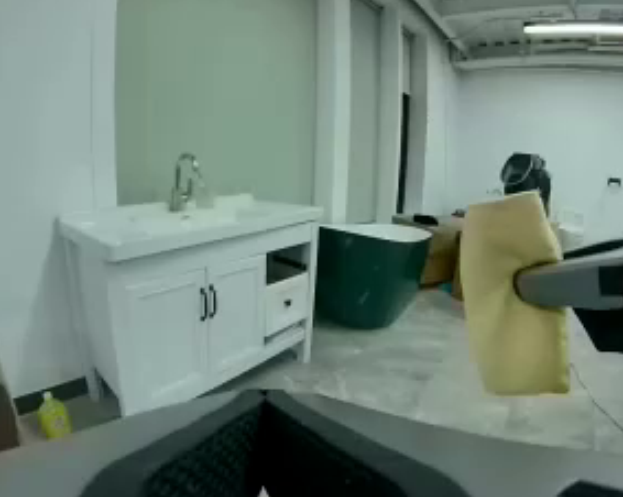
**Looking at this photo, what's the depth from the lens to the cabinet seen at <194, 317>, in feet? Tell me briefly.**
Roughly 4 ft from the viewpoint.

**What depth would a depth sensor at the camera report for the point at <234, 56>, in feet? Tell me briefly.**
Looks like 6 ft.

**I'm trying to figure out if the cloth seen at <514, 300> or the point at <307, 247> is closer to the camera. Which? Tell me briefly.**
Going with the cloth seen at <514, 300>.

